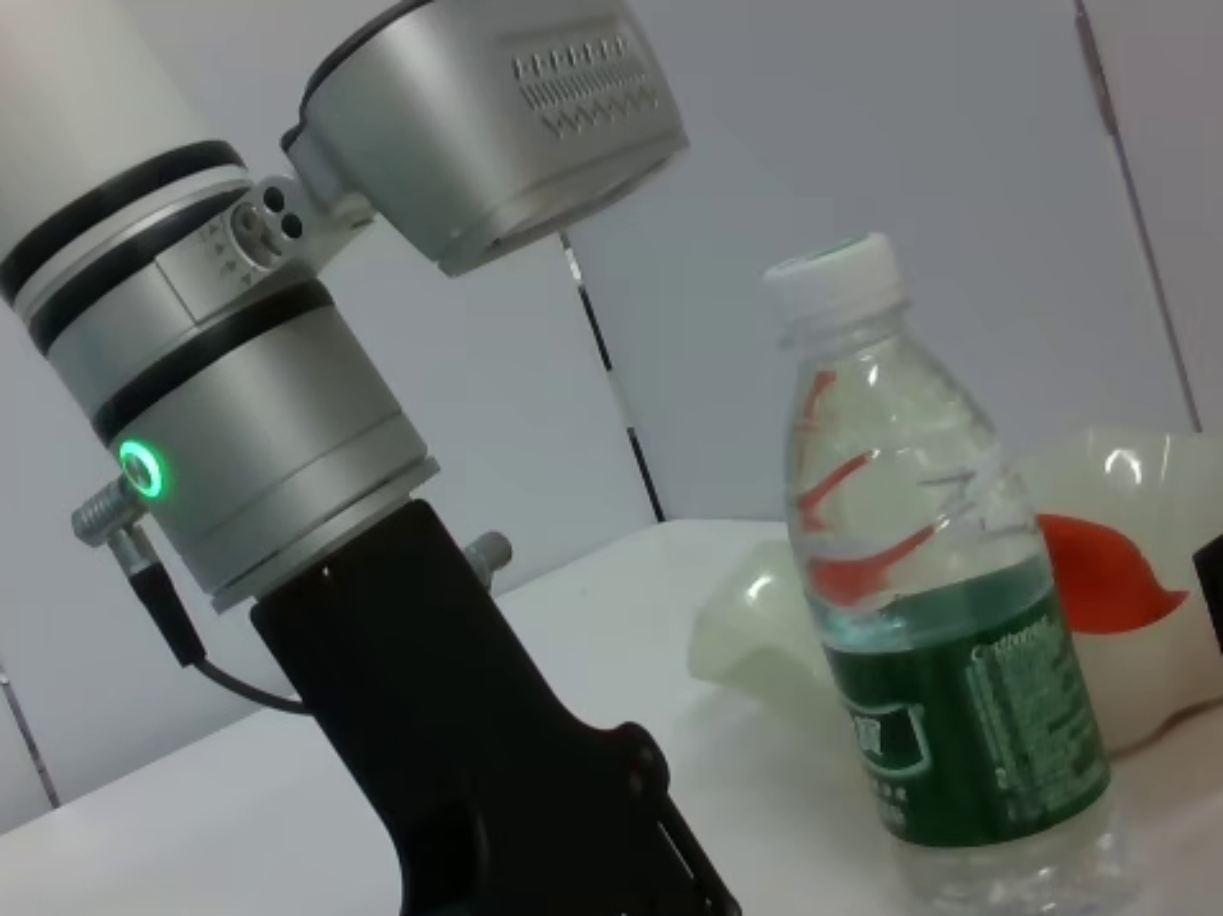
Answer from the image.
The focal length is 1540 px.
If only the right half of the picture were blacked out, would the bottle at pixel 930,584 be mostly blacked out too?
Yes
Which side of the frame should the arm head for if it wants to avoid the cap at pixel 843,285: left or right?
Left
If a report wrongly lists one of the bottle at pixel 930,584 or the cap at pixel 843,285 as the smaller, which one does it list?
The bottle
Which of the cap at pixel 843,285 or the bottle at pixel 930,584 would a compact lightbox more easily hold for photographing?
The cap
